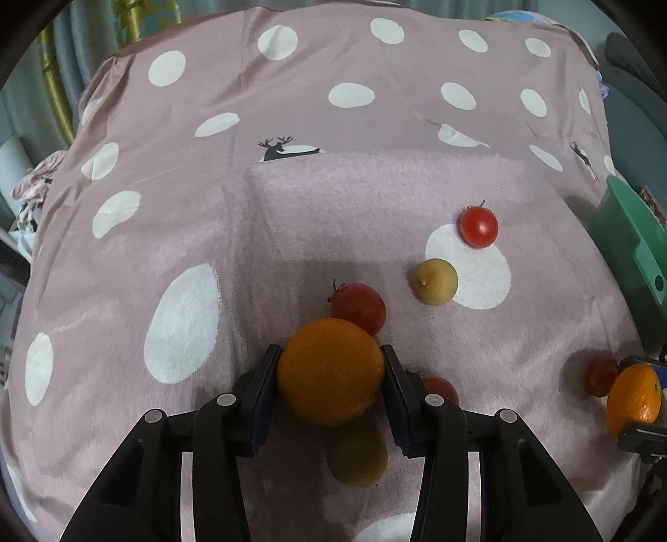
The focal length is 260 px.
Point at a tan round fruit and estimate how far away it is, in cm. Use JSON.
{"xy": [435, 282], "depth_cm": 13.3}
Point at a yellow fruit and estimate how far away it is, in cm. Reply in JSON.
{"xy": [357, 459], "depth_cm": 8.8}
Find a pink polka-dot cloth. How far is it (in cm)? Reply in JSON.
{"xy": [292, 84], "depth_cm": 31.4}
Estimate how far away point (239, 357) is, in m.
0.102
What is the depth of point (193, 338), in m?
0.113
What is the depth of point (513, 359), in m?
0.123
